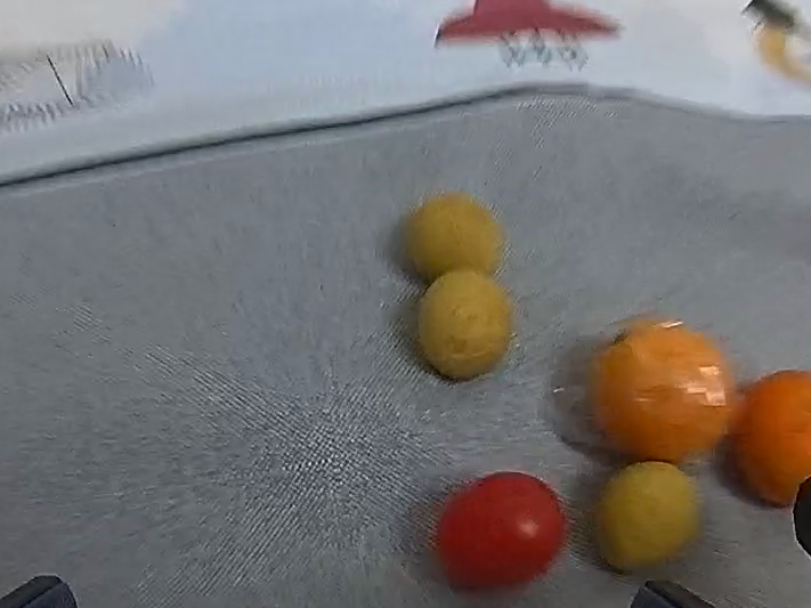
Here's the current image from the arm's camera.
1. Left or right: which way does the grey cloth seen at [153, 383] travel to reach the red tomato seen at [501, 527] in this shot?
right
2. vertically in the picture, does the grey cloth seen at [153, 383] go down or up to reach the red tomato seen at [501, 527]?
down
3. Is the width of the red tomato seen at [501, 527] over 2 in?
no
